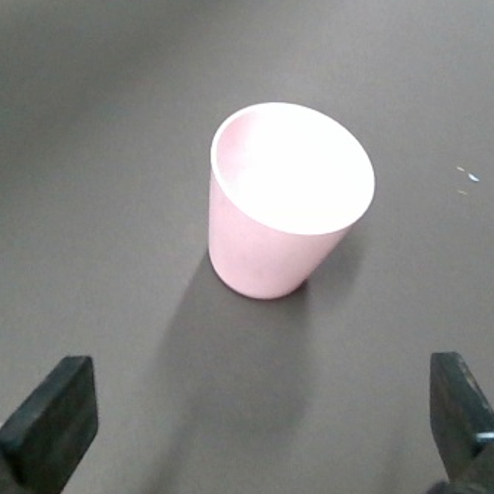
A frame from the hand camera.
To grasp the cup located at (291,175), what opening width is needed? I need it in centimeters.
7.2 centimeters
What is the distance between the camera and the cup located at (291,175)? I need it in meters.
0.305 meters
